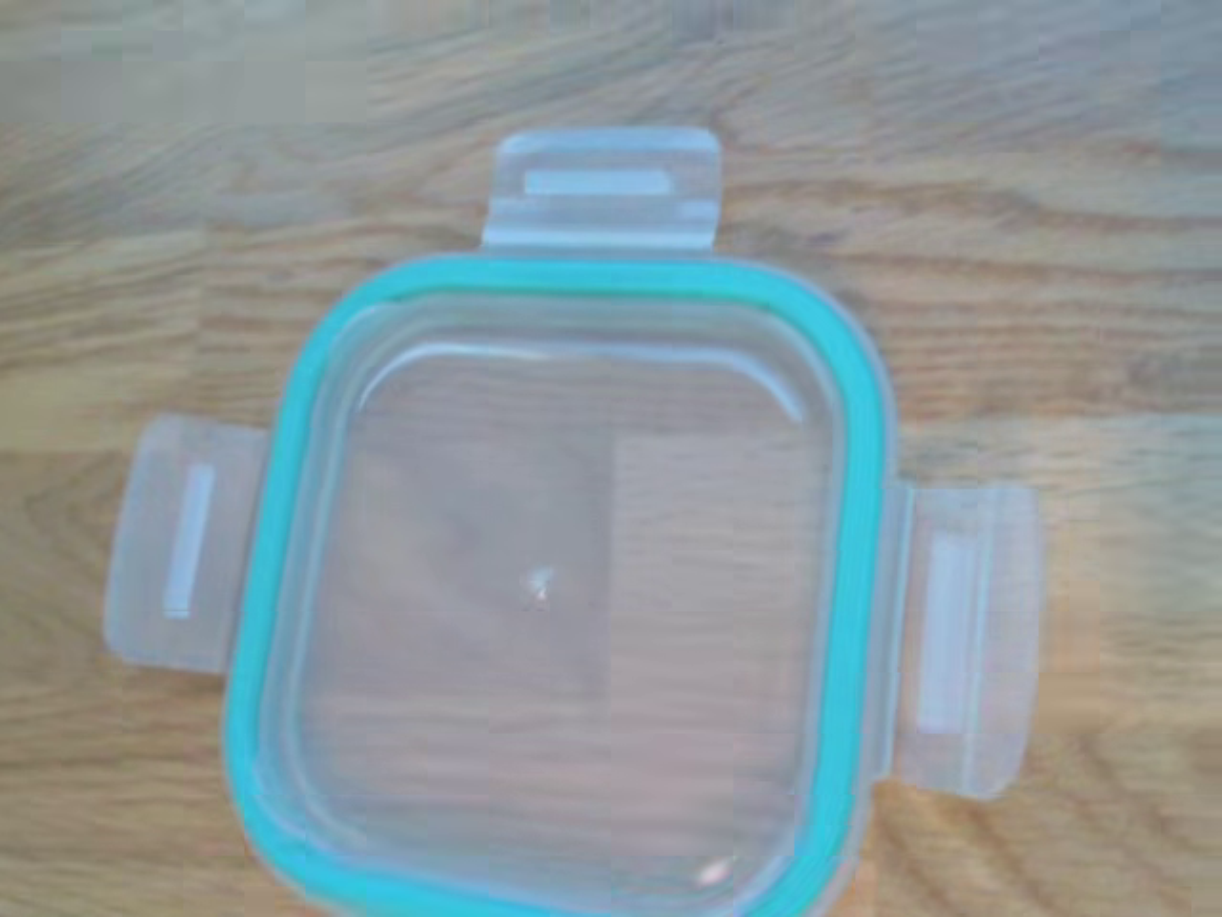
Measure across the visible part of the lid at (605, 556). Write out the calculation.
Real size ~ 13.4 cm
Edges: (281, 415), (897, 683)
Size in pixels = sqrt((897 - 281)**2 + (683 - 415)**2) = 672 px
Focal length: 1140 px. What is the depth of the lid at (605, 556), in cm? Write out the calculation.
Distance = focal length * real size / size in pixels = 1140 * 13.4 / 672 = 22.7 cm
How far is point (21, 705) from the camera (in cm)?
25.5
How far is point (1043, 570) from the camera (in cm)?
19.8
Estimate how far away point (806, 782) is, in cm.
20.1
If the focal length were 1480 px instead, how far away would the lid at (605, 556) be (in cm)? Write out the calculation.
Distance = focal length * real size / size in pixels = 1480 * 13.4 / 672 = 29.5 cm
